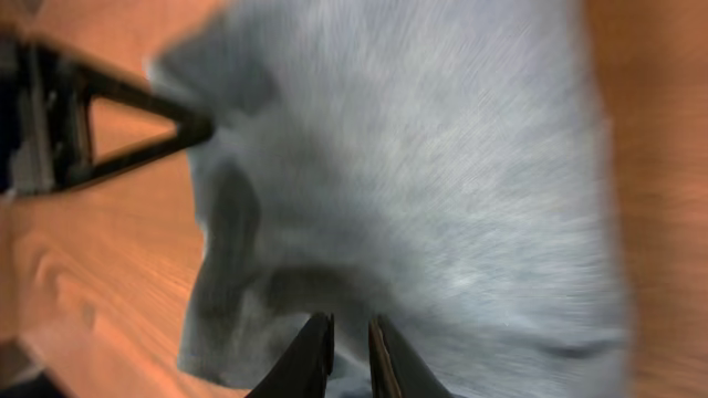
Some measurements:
Operator: Compute the depth of pixel (704, 211) in camera coordinates. Measure in millimetres.
Robot: 139
Operator: Looking at this photo, is pixel (216, 73) or pixel (164, 305) farther from where the picture was taken?
Robot: pixel (164, 305)
Operator: Estimate how far pixel (268, 328) lies from pixel (500, 152) in the physical scene. Measure in millimetres.
Robot: 209
Operator: How far does the camera sit from pixel (266, 242), in millimetres?
Robot: 272
Operator: Guess how far pixel (164, 182) is from the lens. Measure in millimetres.
Robot: 343
Operator: Determine whether pixel (268, 328) is positioned farther from the camera than pixel (500, 152). (yes/no)
Robot: Yes.
